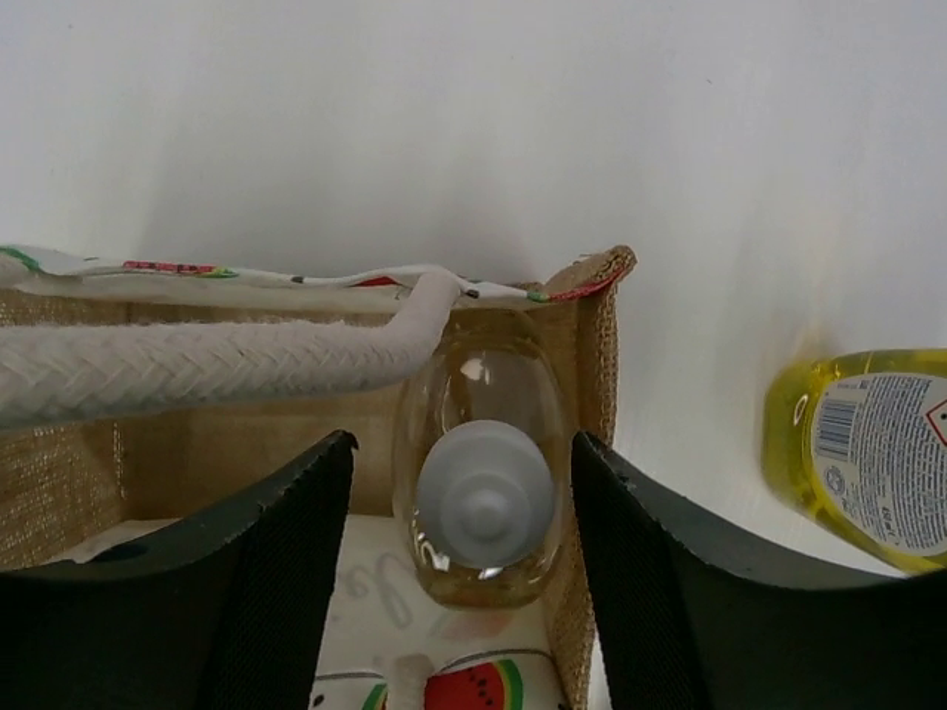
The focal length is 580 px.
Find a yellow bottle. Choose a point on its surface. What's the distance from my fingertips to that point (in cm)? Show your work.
Where the fingertips would meet: at (458, 438), depth ~ 14.9 cm
Yellow bottle: at (855, 422), depth ~ 25.0 cm
Forward = object depth - fingertip depth = 25.0 - 14.9 = 10.1 cm
Right of the fingertips ~ 17.1 cm
Down from the fingertips ~ 0.7 cm
Straight-line distance = sqrt(forward**2 + right**2 + down**2) = sqrt(10.1**2 + 17.1**2 + 0.7**2) = 19.9 cm
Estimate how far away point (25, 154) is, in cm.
29.0
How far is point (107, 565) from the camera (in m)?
0.067
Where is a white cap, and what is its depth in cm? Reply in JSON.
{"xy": [484, 499], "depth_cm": 11.7}
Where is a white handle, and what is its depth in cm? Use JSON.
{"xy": [70, 373], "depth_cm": 5.9}
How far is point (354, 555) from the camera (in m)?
0.240
